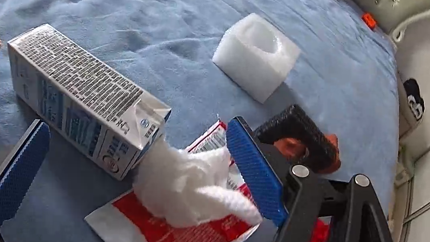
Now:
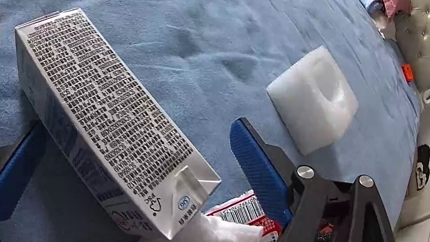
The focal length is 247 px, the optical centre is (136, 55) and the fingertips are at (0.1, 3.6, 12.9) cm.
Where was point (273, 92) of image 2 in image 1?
[217, 60]
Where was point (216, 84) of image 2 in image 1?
[165, 63]
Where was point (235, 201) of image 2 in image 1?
[201, 138]
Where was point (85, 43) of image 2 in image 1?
[57, 42]
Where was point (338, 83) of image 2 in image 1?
[275, 38]
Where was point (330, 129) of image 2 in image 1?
[275, 74]
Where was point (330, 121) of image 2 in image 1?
[273, 67]
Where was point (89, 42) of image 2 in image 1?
[59, 41]
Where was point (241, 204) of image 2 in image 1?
[206, 139]
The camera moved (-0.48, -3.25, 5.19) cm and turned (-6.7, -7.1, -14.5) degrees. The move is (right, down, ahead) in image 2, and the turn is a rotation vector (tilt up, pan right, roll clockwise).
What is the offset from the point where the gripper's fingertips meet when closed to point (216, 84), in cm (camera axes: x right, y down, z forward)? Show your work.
In image 1: (165, 63)
Lens distortion: small
With the camera's turn undone = (165, 63) rotated by (6.7, 7.1, 14.5) degrees = (197, 45)
Disparity in y = 45 - 84 = -39 px
Pixels from centre = 45 - 55 = -10 px
Depth = (focal length * move down - pixels from centre * move ahead) / disparity = (247 * (-3.25) - (-10) * 5.19) / (-39) = (-802.75 - (-51.9)) / (-39) = -750.85 / (-39) = 19.3 cm
Right of the camera ~ 6.5 cm
Down from the camera ~ 2.4 cm
Offset = (right, down, depth) - fingertips = (6.5, 2.4, 19.3) - (0.1, 3.6, 12.9) = (6.4, -1.2, 6.4) cm
Would closing now pinch that exact spot? no
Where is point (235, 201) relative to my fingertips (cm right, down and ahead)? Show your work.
In image 1: (201, 138)
Lens distortion: too large to triangulate
Depth ~ 11.9 cm
Right of the camera ~ 5.8 cm
Down from the camera ~ 8.7 cm
Offset = (right, down, depth) - fingertips = (5.8, 8.7, 11.9) - (0.1, 3.6, 12.9) = (5.7, 5.1, -1.0) cm
Would closing now pinch that exact spot? no
